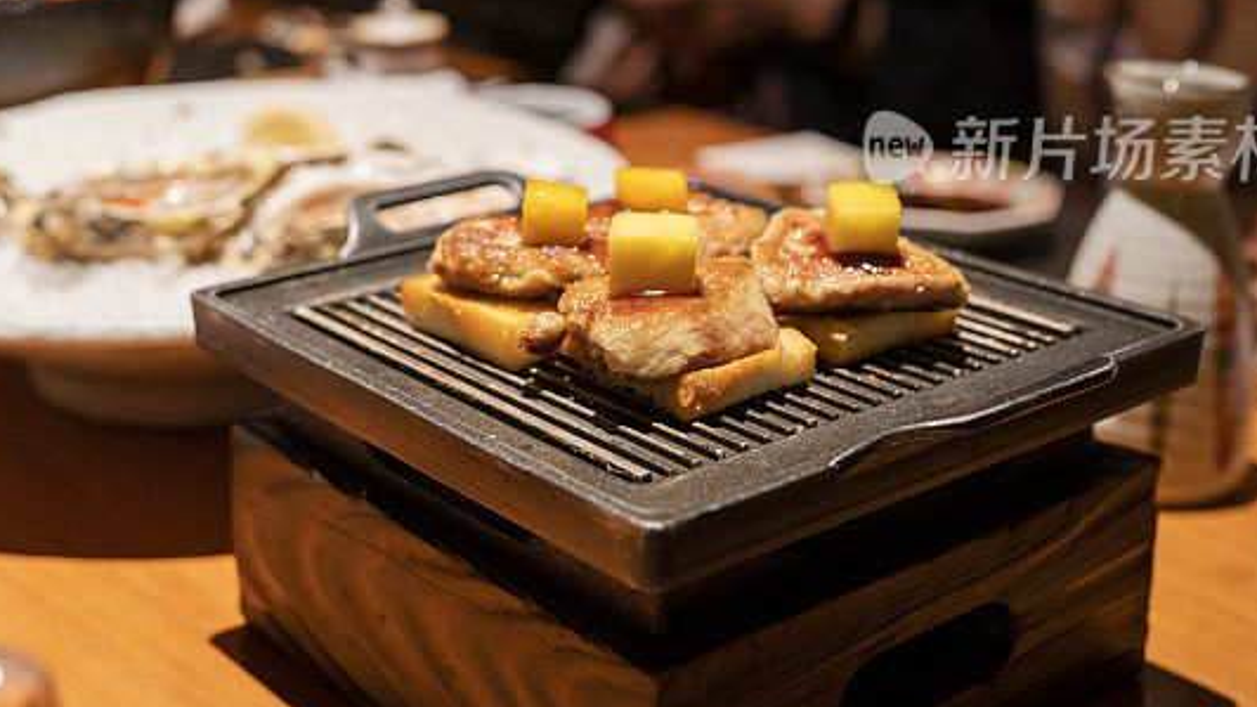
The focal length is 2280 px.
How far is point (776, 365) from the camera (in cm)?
54.4
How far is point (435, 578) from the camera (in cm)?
55.6
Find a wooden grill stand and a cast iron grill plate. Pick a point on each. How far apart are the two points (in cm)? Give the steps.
Wooden grill stand: pixel (736, 691), depth ≈ 51.8 cm
Cast iron grill plate: pixel (662, 459), depth ≈ 51.7 cm
Offset in the image plane ≈ 5.6 cm
Depth offset = 51.8 - 51.7 = 0.1 cm
Total distance = √(offset in the image plane² + depth offset²) = √(5.6² + 0.1²) = 5.6 cm
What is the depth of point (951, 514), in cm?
55.6
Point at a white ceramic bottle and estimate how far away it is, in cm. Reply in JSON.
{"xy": [1180, 261], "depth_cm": 66.5}
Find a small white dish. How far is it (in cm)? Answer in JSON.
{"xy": [844, 159], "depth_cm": 105.6}
